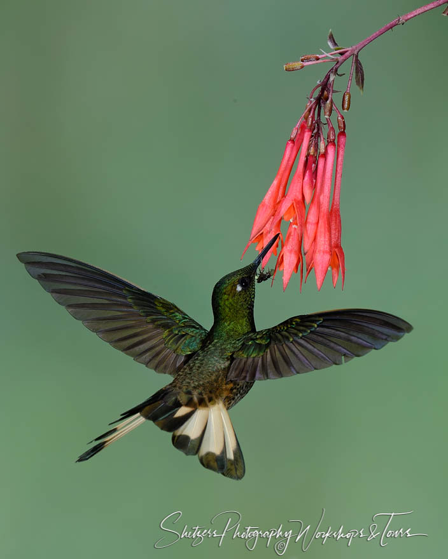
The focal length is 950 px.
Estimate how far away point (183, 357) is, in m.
0.419
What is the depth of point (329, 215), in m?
0.377
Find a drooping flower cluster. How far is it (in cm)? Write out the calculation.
Position in the image: (310, 181)
Edges: (285, 288), (331, 33)
Span in the image = √((331 - 285)² + (288 - 33)²) = 259 px
Real span ≈ 10.1 cm
Depth = focal length × real span / span in the image = 950 × 10.1 / 259 = 37.0 cm
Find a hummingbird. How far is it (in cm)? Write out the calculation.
Position in the image: (202, 349)
Edges: (27, 269), (402, 336)
Span in the image = √((402 - 27)² + (336 - 269)²) = 381 px
Real span ≈ 15.4 cm
Depth = focal length × real span / span in the image = 950 × 15.4 / 381 = 38.4 cm
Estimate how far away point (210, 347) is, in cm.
40.1
